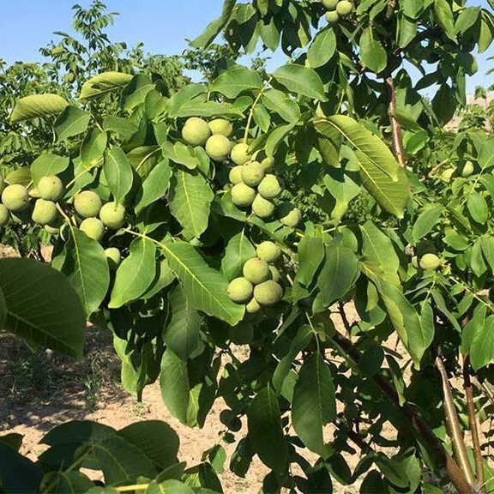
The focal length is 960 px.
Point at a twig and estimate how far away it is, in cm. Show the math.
Location: (454, 424)
Opposite edges: (438, 356), (471, 484)
Apparent span = √((471 − 438)² + (484 − 356)²) = 132 px
Real span ≈ 26.5 cm
Distance from the camera = focal length × real span / apparent span = 960 × 26.5 / 132 = 192.7 cm
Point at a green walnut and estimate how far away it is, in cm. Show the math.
Location: (268, 292)
Opposite edges: (254, 294), (282, 291)
Apparent span = √((282 − 254)² + (294 − 291)²) = 28 px
Real span ≈ 4.3 cm
Distance from the camera = focal length × real span / apparent span = 960 × 4.3 / 28 = 147.4 cm
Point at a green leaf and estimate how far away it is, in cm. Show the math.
Location: (314, 404)
Opposite edges: (313, 451), (315, 353)
Apparent span = √((315 − 313)² + (451 − 353)²) = 98 px
Real span ≈ 14.7 cm
Distance from the camera = focal length × real span / apparent span = 960 × 14.7 / 98 = 144.0 cm
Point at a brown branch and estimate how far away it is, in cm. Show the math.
Location: (473, 424)
Opposite edges: (465, 357), (482, 492)
Apparent span = √((482 − 465)² + (492 − 357)²) = 136 px
Real span ≈ 28.9 cm
Distance from the camera = focal length × real span / apparent span = 960 × 28.9 / 136 = 204.0 cm
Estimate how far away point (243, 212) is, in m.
1.477
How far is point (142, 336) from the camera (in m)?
1.576
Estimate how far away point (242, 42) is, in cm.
219.7
